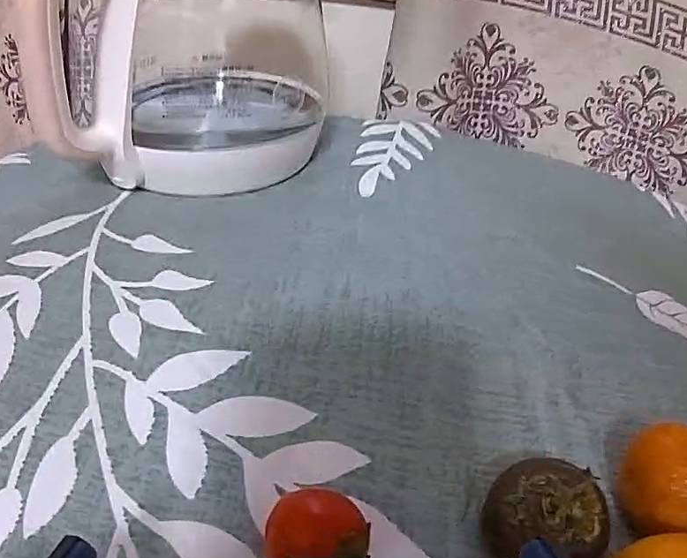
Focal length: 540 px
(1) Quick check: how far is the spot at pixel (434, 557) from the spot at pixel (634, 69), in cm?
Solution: 47.1 centimeters.
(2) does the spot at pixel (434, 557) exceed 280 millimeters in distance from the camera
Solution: No.
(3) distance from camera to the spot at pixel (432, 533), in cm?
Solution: 14.7 centimeters.
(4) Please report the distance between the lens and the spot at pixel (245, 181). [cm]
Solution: 31.0 centimeters.
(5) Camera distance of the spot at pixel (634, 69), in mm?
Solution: 428 millimeters.
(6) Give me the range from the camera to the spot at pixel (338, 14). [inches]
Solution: 18.8 inches.
